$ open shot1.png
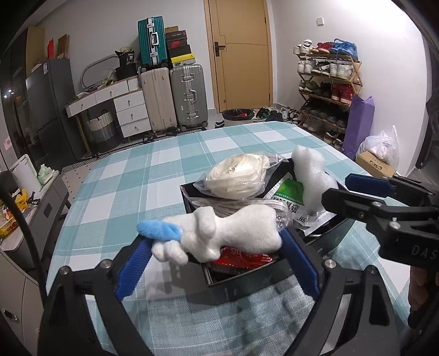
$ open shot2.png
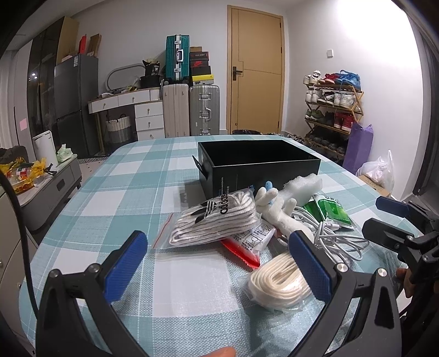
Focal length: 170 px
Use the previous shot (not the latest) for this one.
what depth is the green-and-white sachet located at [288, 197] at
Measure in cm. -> 19.4 cm.
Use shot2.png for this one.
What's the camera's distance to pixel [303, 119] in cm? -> 207.2 cm.
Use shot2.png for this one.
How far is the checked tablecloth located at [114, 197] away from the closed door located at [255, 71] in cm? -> 260.1 cm.
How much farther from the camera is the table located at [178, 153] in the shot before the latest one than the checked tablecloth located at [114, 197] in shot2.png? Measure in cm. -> 15.5 cm.
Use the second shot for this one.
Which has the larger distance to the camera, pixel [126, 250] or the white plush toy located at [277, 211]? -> The white plush toy located at [277, 211].
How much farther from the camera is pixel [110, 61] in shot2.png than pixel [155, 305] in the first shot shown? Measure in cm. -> 139.7 cm.
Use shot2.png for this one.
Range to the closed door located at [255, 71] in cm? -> 209.1 cm.
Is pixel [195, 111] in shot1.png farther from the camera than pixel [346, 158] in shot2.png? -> Yes.
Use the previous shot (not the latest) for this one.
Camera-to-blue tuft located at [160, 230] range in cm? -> 9.3 cm.
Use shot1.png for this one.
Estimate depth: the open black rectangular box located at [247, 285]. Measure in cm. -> 11.9 cm.
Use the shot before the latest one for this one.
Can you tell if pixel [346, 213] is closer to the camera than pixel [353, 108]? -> Yes.
